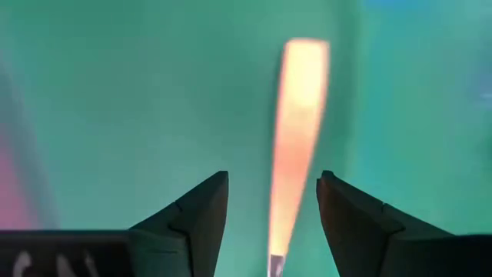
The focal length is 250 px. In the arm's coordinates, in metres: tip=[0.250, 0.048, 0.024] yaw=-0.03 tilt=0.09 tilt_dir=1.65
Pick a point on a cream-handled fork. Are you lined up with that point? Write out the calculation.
Cream-handled fork: at (296, 131)
Where the gripper would land: (268, 165)
Offset right in the image ≈ 0.012 m
Offset up in the image ≈ 0.018 m
Image right, in the arm's axes = (cos(yaw), sin(yaw)) = (cos(-0.03), sin(-0.03)) = (1.000, -0.030)
Image up, in the arm's axes = (-sin(yaw), cos(yaw)) = (0.030, 1.000)
Move = offset right × image right + offset up × image up = 0.012 × (1.000, -0.030) + 0.018 × (0.030, 1.000) = (0.013, 0.018) m
Target = tip + move = (0.250, 0.048) + (0.013, 0.018) = (0.263, 0.066) m
Distance to move = √(0.013² + 0.018²) = 0.022 m
Lined up (within 0.02 m)? 0.022 ≥ 0.02, so no
